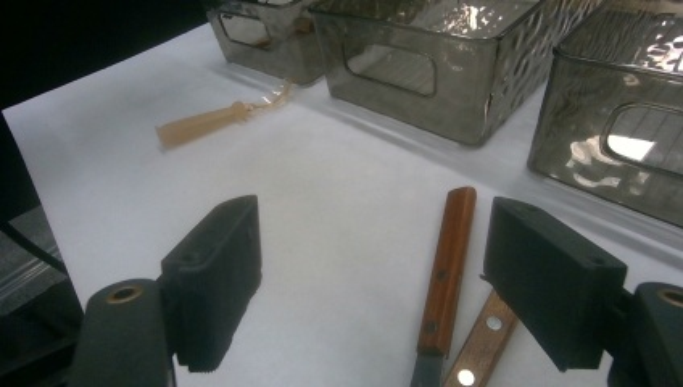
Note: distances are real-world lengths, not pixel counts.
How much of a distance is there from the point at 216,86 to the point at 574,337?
385mm

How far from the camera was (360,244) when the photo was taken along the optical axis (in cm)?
20.3

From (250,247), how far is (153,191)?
8.69 inches

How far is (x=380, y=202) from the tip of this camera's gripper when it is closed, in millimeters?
112

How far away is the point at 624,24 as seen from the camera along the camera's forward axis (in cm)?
24.8

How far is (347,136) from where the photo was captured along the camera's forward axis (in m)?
0.277

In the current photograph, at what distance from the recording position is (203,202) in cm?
25.1

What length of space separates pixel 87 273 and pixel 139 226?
0.041 m

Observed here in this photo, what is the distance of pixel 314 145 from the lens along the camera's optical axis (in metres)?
0.275

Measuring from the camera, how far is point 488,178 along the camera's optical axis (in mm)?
222

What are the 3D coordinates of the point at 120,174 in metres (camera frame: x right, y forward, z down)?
(-0.185, 0.292, -0.016)

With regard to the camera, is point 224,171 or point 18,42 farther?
point 18,42

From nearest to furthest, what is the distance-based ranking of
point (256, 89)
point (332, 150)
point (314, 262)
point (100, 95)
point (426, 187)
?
point (314, 262)
point (426, 187)
point (332, 150)
point (256, 89)
point (100, 95)

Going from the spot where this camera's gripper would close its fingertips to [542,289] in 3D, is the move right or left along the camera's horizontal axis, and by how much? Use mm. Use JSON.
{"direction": "right", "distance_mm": 35}

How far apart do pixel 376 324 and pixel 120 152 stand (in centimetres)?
28.1

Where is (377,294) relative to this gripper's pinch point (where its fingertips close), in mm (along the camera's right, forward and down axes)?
(10, 67, 45)

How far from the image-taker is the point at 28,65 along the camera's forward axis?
22.75 inches

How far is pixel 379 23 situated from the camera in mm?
228

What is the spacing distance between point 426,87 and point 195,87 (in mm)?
266

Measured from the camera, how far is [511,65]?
21.5 centimetres

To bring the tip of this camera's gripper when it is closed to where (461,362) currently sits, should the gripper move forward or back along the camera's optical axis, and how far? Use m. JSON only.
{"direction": "forward", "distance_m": 0.028}

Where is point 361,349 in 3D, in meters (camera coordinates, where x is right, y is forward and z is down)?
(0.010, 0.162, 0.072)

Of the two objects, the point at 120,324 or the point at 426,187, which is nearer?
the point at 120,324

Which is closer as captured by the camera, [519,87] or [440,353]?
[440,353]

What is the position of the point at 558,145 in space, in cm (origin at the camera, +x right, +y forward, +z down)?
(12.0, 19.3, -2.6)

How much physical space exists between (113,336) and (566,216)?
212 mm

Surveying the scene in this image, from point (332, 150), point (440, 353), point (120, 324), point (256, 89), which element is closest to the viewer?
point (120, 324)
